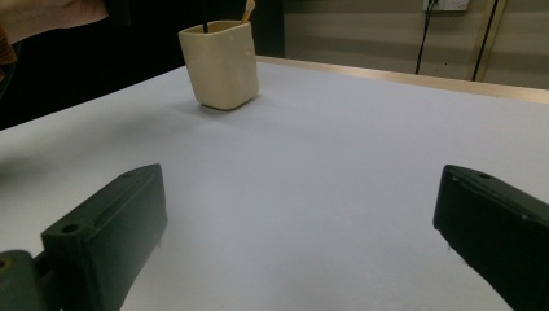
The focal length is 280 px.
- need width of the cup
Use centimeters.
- 9.9 cm.
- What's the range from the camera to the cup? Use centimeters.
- 36.3 cm.
